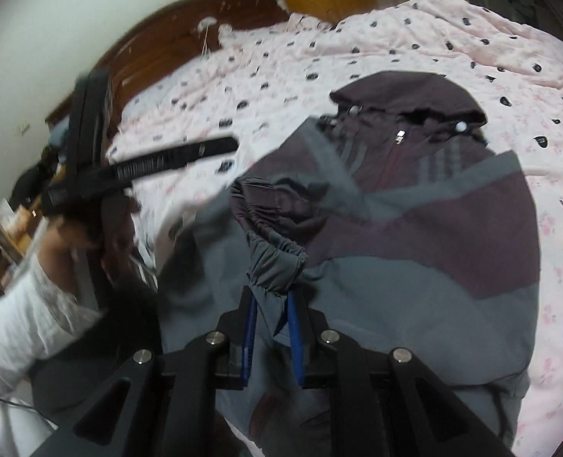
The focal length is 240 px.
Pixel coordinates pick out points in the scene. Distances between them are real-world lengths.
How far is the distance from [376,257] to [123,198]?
0.200m

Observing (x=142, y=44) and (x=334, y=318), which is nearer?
(x=334, y=318)

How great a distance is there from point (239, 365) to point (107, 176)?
0.457 ft

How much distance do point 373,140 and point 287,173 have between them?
0.108 meters

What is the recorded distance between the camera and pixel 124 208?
0.543 ft

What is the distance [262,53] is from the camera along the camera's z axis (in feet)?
2.692

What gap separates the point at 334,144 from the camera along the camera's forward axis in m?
0.264

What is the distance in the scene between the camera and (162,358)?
6.6 cm

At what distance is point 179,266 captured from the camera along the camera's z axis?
0.732 ft

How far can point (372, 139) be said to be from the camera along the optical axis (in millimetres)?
243

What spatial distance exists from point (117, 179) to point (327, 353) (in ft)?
0.506

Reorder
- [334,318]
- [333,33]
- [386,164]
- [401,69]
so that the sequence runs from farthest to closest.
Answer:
[333,33] → [401,69] → [386,164] → [334,318]

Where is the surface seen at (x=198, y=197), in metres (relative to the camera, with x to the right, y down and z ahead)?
(-0.112, -0.042, 0.306)

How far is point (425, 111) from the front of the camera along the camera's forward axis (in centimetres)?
24.8

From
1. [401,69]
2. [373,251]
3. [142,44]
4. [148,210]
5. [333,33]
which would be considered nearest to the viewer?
[373,251]

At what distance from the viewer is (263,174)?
25.4 cm

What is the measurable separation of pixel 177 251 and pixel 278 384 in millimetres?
167

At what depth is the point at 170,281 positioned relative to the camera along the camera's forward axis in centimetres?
21.9

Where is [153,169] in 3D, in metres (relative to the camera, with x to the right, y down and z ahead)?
(-0.085, -0.040, 0.139)

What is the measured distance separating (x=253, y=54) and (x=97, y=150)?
1037 millimetres

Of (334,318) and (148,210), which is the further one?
(148,210)

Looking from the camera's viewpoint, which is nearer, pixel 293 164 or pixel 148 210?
pixel 293 164

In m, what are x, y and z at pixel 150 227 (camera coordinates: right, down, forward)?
(-0.199, -0.001, 0.324)
